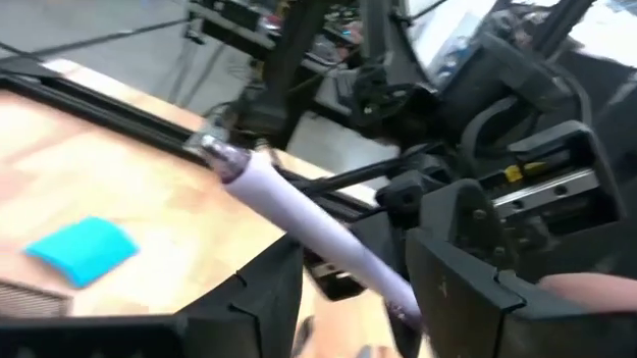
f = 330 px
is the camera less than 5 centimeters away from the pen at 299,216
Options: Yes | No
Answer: No
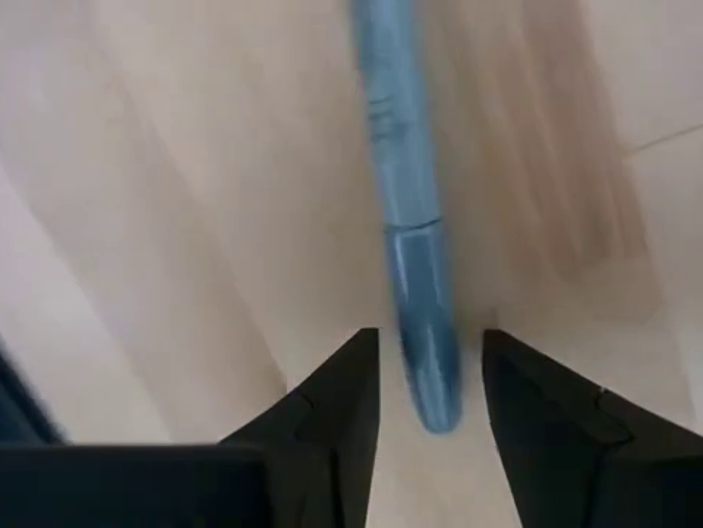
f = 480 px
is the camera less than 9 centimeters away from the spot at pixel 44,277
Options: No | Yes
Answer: No
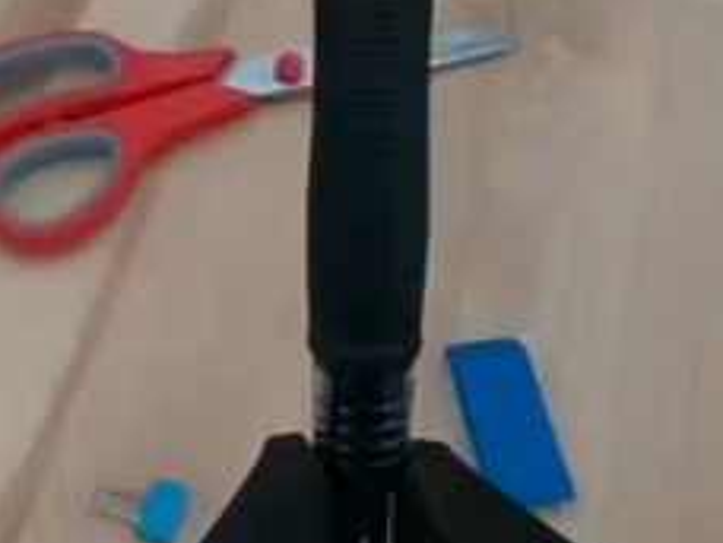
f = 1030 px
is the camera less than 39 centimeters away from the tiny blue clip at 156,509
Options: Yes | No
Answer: Yes
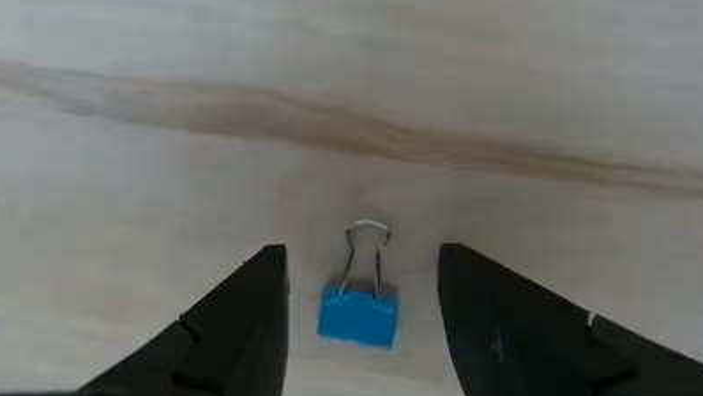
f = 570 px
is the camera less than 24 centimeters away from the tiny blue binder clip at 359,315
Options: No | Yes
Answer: Yes
